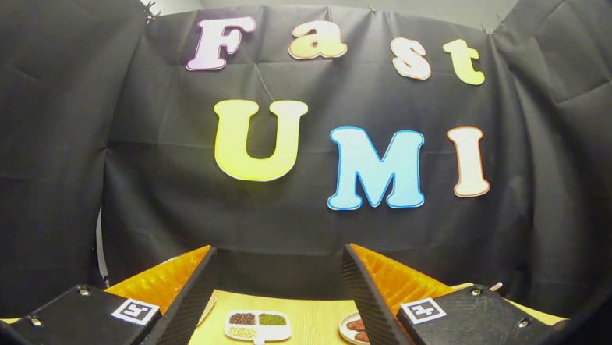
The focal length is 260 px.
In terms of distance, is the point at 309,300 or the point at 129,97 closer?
the point at 309,300

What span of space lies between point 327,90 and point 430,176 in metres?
0.512

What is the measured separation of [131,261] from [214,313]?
429 millimetres

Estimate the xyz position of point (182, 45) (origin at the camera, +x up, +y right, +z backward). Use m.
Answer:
(0.610, -0.516, -0.865)

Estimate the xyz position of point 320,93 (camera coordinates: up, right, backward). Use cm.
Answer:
(32.0, 5.7, -86.5)

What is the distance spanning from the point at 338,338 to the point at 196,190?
65.3cm

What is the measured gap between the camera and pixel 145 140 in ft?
2.584

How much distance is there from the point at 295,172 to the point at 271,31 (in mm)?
680

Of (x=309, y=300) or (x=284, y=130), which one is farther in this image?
(x=284, y=130)

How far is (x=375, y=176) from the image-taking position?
0.836 m

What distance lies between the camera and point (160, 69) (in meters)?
0.842

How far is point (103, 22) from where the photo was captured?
615mm

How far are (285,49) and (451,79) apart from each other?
0.727m

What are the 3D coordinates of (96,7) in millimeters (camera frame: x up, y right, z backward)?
(749, -842, -539)

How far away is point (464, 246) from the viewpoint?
0.811m

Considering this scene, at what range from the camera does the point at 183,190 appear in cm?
77.3

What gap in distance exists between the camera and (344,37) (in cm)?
91.6

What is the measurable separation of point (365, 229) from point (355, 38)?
0.856 metres

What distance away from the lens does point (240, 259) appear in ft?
2.487

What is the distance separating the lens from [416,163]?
85.0cm

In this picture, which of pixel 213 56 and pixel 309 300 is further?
pixel 213 56
